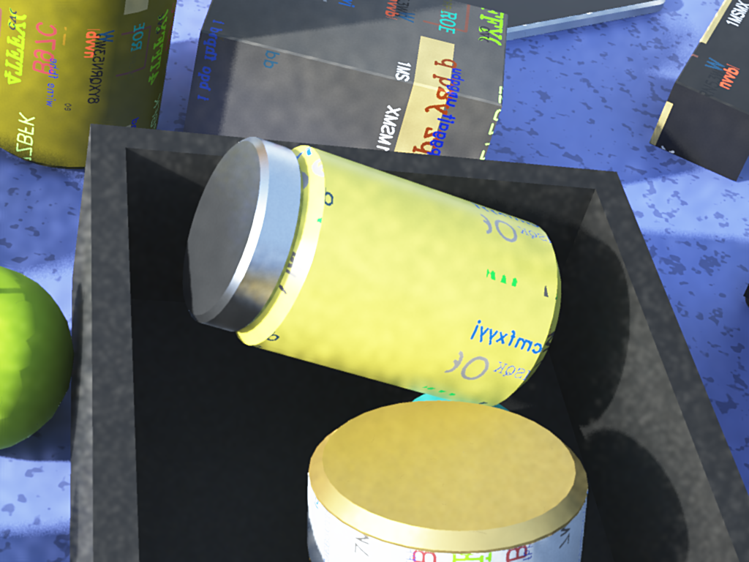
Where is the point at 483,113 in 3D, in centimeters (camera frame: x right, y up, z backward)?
(4.6, 7.0, -62.5)

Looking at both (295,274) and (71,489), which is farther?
(71,489)

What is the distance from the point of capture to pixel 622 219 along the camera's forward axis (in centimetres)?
55.6

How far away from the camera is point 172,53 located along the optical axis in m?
0.703

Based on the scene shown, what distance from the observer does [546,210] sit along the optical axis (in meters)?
0.570

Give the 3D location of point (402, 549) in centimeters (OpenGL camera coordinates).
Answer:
(0.8, -7.5, -42.2)

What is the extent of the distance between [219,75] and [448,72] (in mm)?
96

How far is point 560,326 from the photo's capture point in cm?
59.1

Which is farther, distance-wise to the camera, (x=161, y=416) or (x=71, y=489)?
(x=161, y=416)

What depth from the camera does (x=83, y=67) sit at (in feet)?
1.917

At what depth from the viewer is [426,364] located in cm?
49.2

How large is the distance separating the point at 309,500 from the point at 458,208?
0.111 metres

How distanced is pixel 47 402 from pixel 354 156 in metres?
0.144

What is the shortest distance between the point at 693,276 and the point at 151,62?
25.4 centimetres

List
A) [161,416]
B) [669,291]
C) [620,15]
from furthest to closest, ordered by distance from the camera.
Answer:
[620,15], [669,291], [161,416]

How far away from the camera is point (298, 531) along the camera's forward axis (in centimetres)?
50.6

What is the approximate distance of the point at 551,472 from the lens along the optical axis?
452mm
